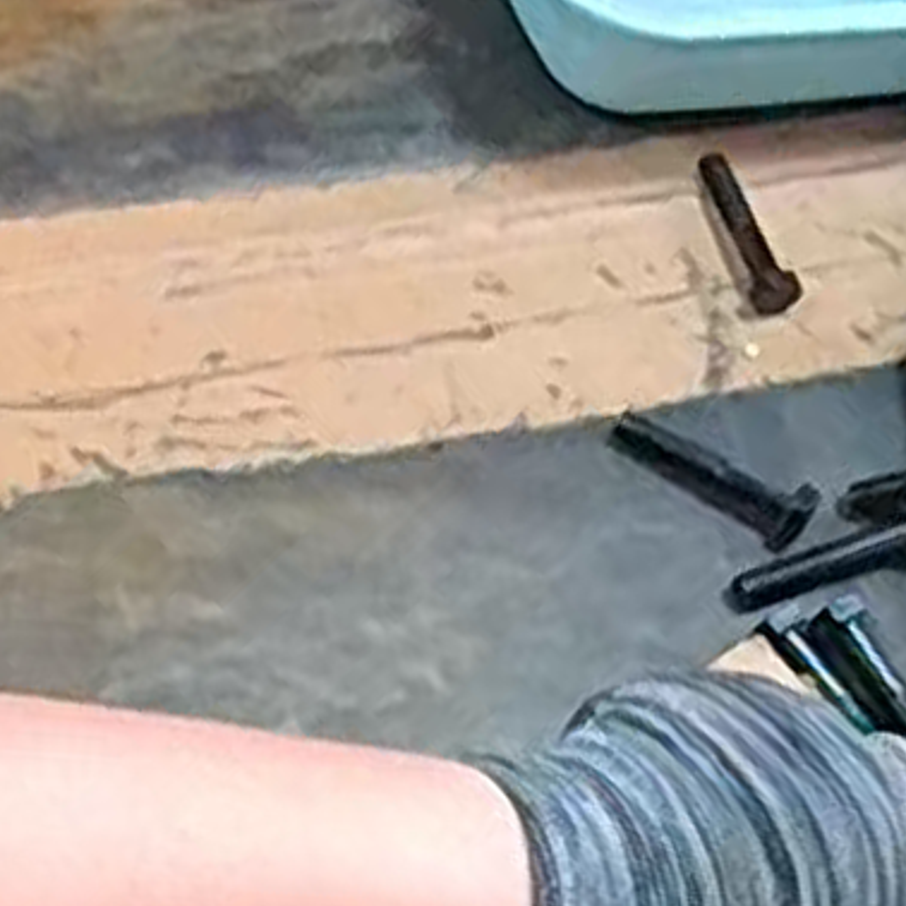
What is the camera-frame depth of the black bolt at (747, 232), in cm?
52.9
